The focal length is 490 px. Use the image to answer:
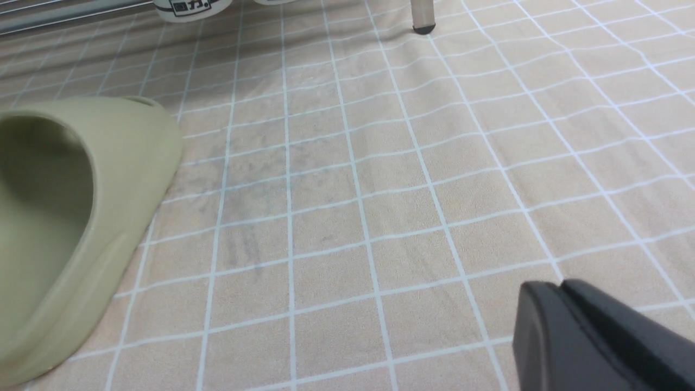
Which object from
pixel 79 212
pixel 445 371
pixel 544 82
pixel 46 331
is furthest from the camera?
pixel 544 82

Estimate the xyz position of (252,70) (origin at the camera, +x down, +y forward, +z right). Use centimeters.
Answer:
(-12.9, 47.7, -10.1)

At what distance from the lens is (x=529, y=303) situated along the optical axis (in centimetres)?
9.9

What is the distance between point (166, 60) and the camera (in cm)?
52.4

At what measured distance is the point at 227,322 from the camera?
0.890ft

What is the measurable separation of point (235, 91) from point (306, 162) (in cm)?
14.0

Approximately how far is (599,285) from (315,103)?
0.862ft

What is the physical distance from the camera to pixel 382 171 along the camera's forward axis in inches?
13.37

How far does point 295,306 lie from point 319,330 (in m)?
0.022

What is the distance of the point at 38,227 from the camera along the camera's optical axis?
1.076 feet

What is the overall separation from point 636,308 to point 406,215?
0.131m

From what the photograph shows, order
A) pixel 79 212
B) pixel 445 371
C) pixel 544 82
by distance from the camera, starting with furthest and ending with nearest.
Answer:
pixel 544 82 → pixel 79 212 → pixel 445 371

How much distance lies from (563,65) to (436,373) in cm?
27.9

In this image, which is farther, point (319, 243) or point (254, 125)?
point (254, 125)

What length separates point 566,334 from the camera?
0.090 metres

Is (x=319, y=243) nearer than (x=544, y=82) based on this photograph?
Yes

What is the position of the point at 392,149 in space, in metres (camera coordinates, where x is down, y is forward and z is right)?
(-0.040, 0.355, 0.025)

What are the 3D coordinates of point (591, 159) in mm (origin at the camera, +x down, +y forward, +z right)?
(-28, 312, 147)

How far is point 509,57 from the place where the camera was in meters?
0.415

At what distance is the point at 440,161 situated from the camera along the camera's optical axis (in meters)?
0.336

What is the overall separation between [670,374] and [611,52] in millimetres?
383

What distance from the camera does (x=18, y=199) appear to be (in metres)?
0.336

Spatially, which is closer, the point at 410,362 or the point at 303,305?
the point at 410,362
